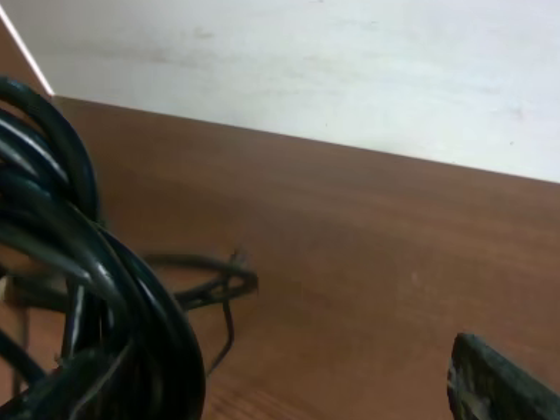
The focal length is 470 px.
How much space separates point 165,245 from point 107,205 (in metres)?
0.154

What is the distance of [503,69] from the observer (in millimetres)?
503

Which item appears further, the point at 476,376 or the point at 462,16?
the point at 462,16

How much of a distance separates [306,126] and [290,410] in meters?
0.428

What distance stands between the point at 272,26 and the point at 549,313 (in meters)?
0.483

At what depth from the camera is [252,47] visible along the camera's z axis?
669 millimetres

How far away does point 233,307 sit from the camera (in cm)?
54.9

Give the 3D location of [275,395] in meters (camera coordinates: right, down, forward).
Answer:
(-0.004, 0.182, 0.465)

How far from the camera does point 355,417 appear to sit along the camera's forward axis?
43.3cm

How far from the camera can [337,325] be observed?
50.4cm

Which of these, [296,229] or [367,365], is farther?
[296,229]

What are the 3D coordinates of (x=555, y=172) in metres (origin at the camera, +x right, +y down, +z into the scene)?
(0.344, -0.047, 0.562)

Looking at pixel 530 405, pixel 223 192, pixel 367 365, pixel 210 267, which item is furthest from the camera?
pixel 223 192

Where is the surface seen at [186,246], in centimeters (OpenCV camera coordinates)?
(-12.5, 4.9, 63.5)

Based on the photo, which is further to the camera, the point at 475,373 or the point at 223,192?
the point at 223,192

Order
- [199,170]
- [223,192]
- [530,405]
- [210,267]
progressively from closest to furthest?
1. [530,405]
2. [210,267]
3. [223,192]
4. [199,170]

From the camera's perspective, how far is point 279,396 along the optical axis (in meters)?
0.463

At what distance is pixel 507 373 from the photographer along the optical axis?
7.4cm

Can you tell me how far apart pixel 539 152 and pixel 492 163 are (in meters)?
0.061

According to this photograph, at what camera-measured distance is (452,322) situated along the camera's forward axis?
1.560 ft

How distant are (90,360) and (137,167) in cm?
74.7

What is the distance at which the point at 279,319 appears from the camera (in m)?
0.524

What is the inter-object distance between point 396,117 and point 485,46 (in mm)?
157
